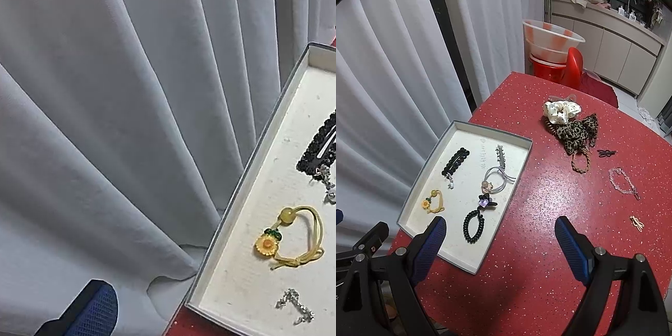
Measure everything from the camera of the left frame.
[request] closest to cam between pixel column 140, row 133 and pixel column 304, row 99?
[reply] pixel column 304, row 99
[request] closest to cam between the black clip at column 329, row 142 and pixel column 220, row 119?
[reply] the black clip at column 329, row 142
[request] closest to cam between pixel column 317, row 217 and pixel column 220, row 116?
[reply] pixel column 317, row 217
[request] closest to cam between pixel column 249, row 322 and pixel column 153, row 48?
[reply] pixel column 249, row 322
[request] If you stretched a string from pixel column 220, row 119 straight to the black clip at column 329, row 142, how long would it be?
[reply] 265 mm
